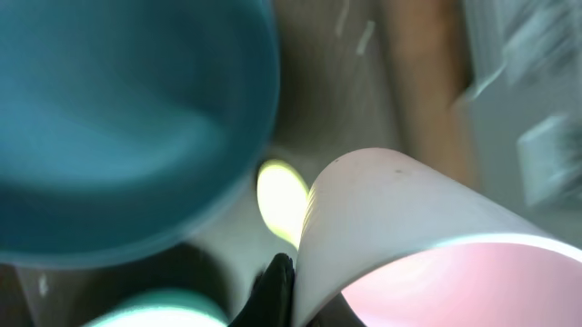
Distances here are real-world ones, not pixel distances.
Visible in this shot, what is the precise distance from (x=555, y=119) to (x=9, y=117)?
34.6cm

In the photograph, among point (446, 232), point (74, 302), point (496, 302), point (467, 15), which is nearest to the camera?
point (446, 232)

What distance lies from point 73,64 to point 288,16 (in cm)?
14.6

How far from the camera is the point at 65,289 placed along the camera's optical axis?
0.611 feet

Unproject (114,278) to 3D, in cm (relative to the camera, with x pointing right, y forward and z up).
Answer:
(-11.8, 19.3, -7.6)

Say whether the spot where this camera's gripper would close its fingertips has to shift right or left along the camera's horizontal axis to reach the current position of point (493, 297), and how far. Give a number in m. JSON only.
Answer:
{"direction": "right", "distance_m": 0.058}

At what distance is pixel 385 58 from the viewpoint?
239 millimetres

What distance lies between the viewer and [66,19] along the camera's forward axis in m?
0.180

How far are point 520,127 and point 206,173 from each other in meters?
0.230

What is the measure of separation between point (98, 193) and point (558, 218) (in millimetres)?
315

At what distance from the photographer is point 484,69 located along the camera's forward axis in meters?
0.236

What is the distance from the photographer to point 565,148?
0.655ft

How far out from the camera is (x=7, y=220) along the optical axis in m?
0.151

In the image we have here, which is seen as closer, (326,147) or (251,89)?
(251,89)

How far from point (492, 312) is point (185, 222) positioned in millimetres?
136

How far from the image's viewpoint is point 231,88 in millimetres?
198

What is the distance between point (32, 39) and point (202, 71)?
9.9 cm

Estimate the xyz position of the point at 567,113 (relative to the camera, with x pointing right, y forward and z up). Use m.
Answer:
(0.179, 0.191, 0.033)

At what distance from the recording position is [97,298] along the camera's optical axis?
0.191m

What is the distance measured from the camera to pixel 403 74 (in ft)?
0.812

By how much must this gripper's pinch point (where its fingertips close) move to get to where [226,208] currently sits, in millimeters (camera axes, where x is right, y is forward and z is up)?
(-46, 116, 2)

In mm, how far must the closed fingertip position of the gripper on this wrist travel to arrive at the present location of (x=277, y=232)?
128

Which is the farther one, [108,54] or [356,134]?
[356,134]

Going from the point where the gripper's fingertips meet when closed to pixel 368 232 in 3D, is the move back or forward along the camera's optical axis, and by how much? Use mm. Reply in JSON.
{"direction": "back", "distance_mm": 35}

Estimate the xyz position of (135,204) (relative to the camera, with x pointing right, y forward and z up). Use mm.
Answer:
(-97, 182, -25)

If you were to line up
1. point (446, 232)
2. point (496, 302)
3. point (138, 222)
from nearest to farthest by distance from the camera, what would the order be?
point (446, 232), point (496, 302), point (138, 222)

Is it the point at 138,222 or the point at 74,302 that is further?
the point at 74,302
